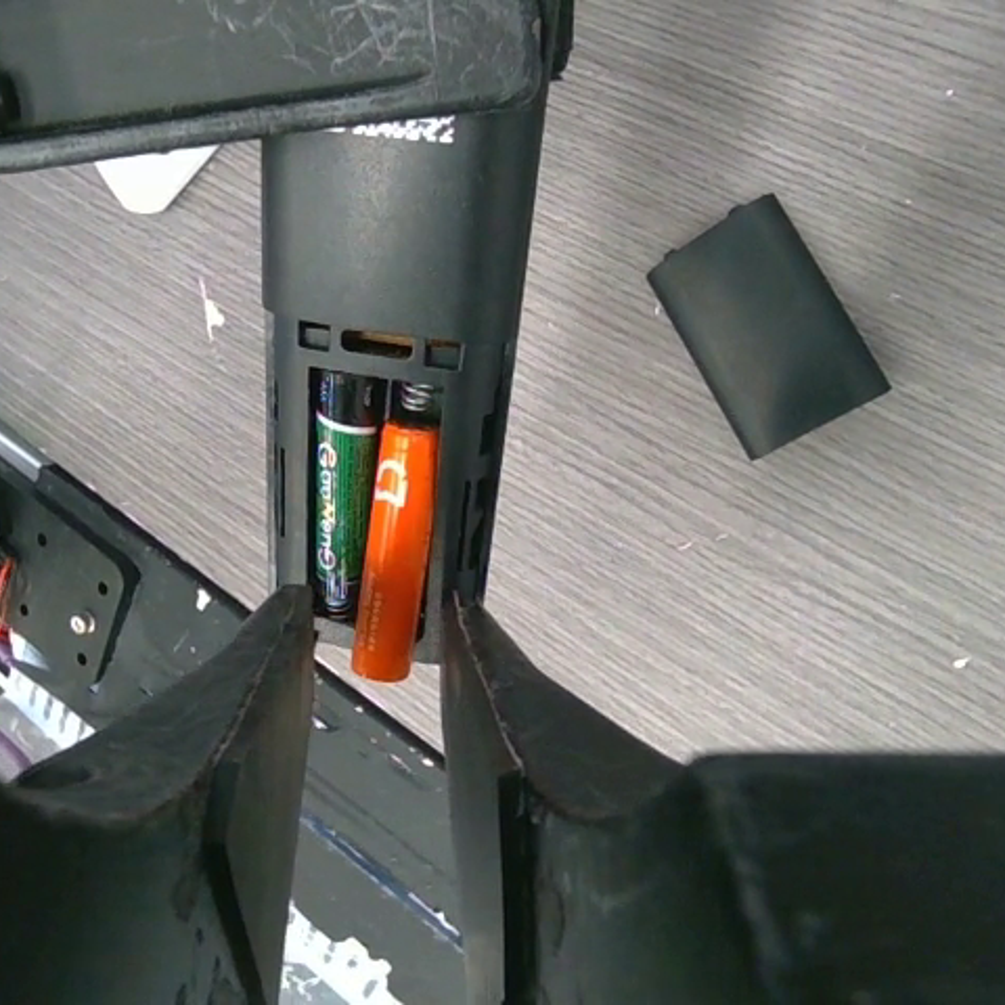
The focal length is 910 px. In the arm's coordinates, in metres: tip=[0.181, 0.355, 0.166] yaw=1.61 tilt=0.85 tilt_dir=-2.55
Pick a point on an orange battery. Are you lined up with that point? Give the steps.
Orange battery: pixel (403, 514)
Spot straight below the gripper: (374, 607)
Error right in the picture ≈ 0.006 m
Error up in the picture ≈ 0.017 m
Picture right, in the arm's axes = (cos(yaw), sin(yaw)) = (cos(1.61), sin(1.61)) = (-0.039, 0.999)
Picture up, in the arm's axes = (-sin(yaw), cos(yaw)) = (-0.999, -0.039)
Move = error right · picture right + error up · picture up = 0.006 · (-0.039, 0.999) + 0.017 · (-0.999, -0.039) = (-0.017, 0.005) m
New position = tip + move = (0.181, 0.355) + (-0.017, 0.005) = (0.164, 0.360) m
Length of the move = √((-0.017)² + 0.005²) = 0.018 m
Lined up (within 0.02 m)? 0.018 < 0.02, so yes
